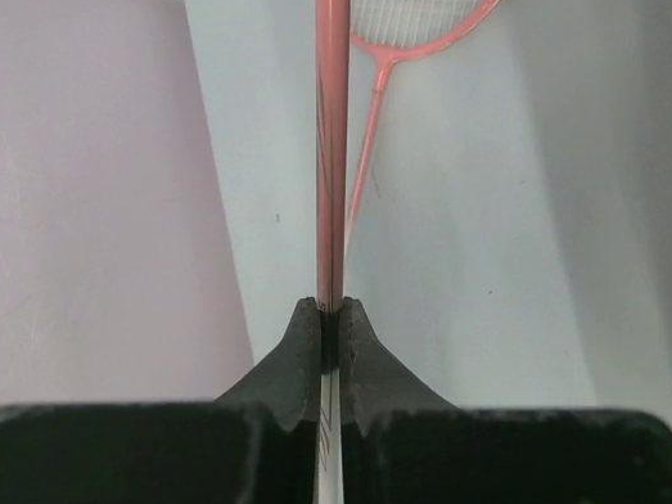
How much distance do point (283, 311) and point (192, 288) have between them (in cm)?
15.5

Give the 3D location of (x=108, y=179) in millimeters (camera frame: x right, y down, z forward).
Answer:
(-258, -82, 573)

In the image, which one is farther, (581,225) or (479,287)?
(479,287)

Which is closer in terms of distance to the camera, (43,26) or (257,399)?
(257,399)

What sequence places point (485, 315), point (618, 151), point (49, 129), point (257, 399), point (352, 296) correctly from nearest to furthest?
point (257, 399), point (618, 151), point (485, 315), point (352, 296), point (49, 129)

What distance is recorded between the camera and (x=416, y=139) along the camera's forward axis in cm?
35.4

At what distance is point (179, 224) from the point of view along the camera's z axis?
61.2cm

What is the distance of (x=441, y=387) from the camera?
0.352 m

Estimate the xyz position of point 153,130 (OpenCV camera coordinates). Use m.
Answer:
(-0.225, -0.149, 0.623)

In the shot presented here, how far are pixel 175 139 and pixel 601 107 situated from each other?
514 millimetres

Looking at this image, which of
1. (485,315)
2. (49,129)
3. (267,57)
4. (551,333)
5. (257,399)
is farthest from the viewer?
(49,129)

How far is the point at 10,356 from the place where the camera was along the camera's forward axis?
47.4 centimetres

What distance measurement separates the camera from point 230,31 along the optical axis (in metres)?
0.540

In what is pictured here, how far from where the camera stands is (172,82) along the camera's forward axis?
2.148ft

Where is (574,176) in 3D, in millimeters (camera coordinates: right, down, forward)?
(130, -41, 270)

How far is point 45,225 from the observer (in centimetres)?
52.1

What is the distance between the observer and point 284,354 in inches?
4.30

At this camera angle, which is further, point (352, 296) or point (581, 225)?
point (352, 296)

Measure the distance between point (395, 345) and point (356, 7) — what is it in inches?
10.32

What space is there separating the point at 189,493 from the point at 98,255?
567 mm

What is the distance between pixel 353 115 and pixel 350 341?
314 millimetres

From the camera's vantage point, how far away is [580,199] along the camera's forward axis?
0.269 meters

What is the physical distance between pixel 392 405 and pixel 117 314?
0.524 meters
